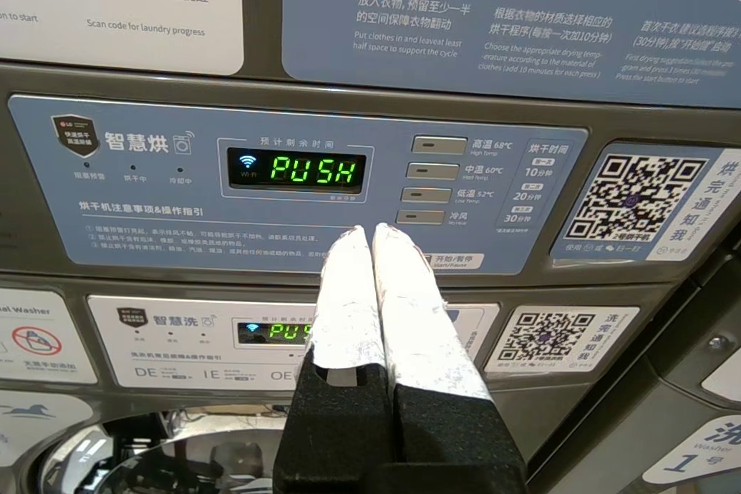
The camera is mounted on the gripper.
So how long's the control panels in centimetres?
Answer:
Approximately 28.2cm.
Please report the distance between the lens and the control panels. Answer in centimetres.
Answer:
Approximately 24.5cm.
